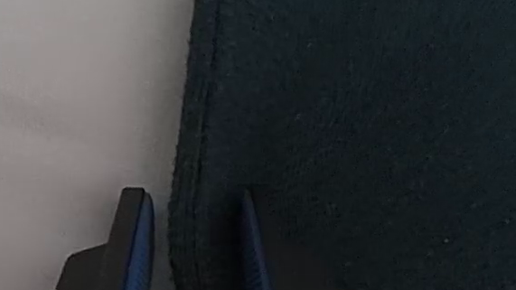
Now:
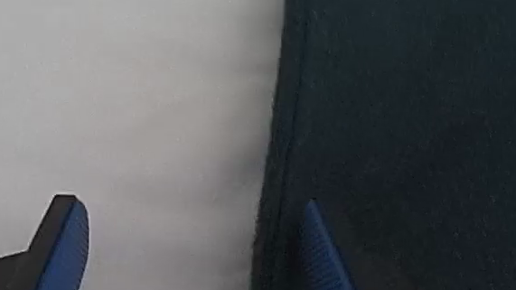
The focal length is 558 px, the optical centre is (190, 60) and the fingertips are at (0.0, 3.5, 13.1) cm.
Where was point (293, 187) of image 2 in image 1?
[214, 138]
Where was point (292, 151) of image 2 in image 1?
[212, 96]
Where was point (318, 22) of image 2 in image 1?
out of view
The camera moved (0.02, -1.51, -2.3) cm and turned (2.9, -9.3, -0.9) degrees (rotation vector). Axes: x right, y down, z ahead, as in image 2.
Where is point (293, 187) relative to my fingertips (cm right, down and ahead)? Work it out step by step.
Same point in image 1: (214, 138)
Lens distortion: too large to triangulate
Depth by eye: about 13.9 cm
Right of the camera = (x - centre x) * depth / focal length = (293 - 190) * 13.9 / 558 = 2.6 cm
Down from the camera = (y - centre y) * depth / focal length = (187 - 60) * 13.9 / 558 = 3.2 cm
Offset = (right, down, depth) - fingertips = (2.6, 3.2, 13.9) - (0.0, 3.5, 13.1) = (2.6, -0.3, 0.8) cm
Between the fingers? maybe
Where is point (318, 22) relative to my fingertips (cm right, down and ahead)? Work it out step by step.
Same point in image 1: out of view, so can't triangulate
Depth by eye: about 17.6 cm
Right of the camera = (x - centre x) * depth / focal length = (318 - 190) * 17.6 / 558 = 4.0 cm
Down from the camera = (y - centre y) * depth / focal length = (22 - 60) * 17.6 / 558 = -1.2 cm
Offset = (right, down, depth) - fingertips = (4.0, -1.2, 17.6) - (0.0, 3.5, 13.1) = (4.0, -4.7, 4.5) cm
Between the fingers? no
